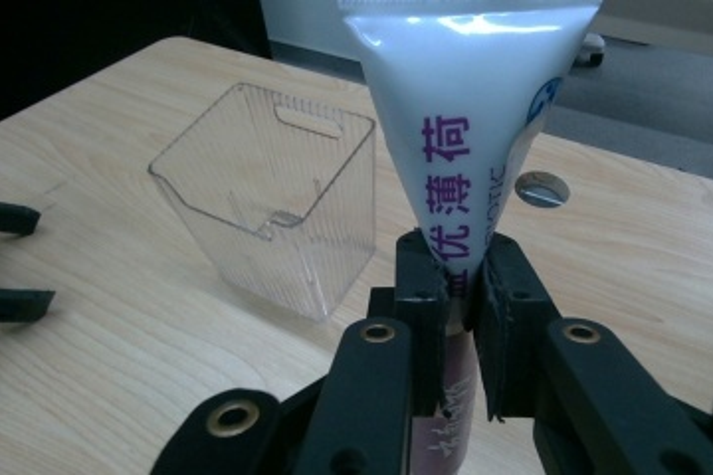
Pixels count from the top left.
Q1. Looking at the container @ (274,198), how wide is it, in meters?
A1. Around 0.140 m.

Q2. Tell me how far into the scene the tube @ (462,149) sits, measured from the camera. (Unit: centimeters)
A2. Around 7.0 cm.

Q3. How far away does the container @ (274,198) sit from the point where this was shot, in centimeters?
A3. Around 35.3 cm.

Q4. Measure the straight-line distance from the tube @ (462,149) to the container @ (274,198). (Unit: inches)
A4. Around 12.2 in.

